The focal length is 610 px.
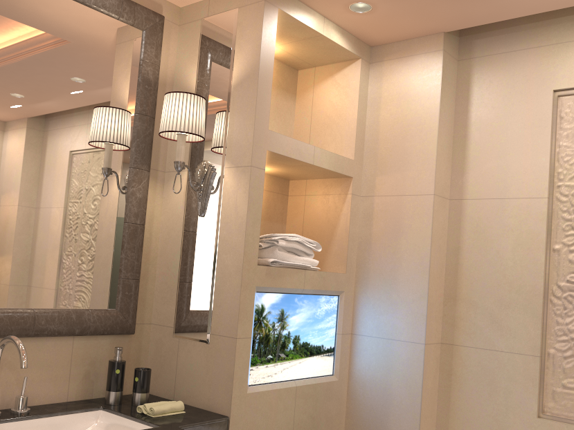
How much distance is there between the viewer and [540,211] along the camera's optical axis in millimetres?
2496

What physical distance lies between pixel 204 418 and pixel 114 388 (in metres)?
0.37

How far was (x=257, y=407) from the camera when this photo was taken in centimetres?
232

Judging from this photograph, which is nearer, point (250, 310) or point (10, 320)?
point (10, 320)

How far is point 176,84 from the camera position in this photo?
8.63 ft

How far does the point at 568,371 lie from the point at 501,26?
1482 mm

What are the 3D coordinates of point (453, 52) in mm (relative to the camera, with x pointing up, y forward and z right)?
(730, 2787, 751)

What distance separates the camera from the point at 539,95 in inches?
101

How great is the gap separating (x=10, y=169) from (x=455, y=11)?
1799 millimetres

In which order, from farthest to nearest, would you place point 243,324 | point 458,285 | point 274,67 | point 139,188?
point 274,67 → point 458,285 → point 139,188 → point 243,324

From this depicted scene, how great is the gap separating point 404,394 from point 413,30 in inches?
62.5

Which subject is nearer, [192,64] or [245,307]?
[245,307]

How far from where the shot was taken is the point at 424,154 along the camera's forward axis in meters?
2.70

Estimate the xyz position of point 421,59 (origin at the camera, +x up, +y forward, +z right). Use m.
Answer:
(0.70, 2.77, 0.60)

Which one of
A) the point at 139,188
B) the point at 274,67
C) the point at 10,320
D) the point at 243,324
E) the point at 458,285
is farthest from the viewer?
the point at 274,67

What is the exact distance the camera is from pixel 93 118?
2.32 m

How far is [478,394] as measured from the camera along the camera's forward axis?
2.55 meters

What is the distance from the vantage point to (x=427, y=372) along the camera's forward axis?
8.51 feet

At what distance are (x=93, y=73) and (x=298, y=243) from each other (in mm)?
1036

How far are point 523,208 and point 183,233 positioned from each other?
1400 mm

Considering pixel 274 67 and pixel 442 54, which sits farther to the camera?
pixel 274 67

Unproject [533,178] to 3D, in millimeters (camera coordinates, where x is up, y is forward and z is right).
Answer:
(152, 2532, 1015)

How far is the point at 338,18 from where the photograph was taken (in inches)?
105
